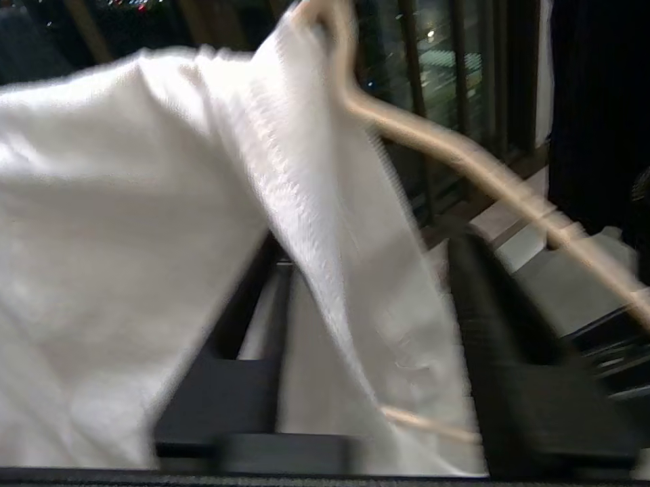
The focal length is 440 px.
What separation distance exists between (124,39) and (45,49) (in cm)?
9.7

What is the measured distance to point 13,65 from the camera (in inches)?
21.69

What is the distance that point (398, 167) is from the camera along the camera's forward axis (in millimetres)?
1012

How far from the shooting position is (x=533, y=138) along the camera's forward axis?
46.54 inches

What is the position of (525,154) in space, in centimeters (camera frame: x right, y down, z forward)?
(54.9, -24.3, 119.5)

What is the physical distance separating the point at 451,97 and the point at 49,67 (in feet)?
2.548

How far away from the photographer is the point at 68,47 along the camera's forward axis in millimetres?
575

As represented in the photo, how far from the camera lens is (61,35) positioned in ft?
1.858

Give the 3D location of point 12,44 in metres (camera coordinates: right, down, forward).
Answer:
(-0.381, -0.242, 0.544)

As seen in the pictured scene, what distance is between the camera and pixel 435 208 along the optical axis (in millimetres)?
1082

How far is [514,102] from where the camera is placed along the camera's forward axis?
1.103 meters

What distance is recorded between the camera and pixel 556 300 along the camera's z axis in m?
1.209

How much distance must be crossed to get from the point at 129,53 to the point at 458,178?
0.793 m

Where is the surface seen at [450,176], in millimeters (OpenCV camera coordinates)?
(312, -165, 1092)

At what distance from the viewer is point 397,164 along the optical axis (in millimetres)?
1008
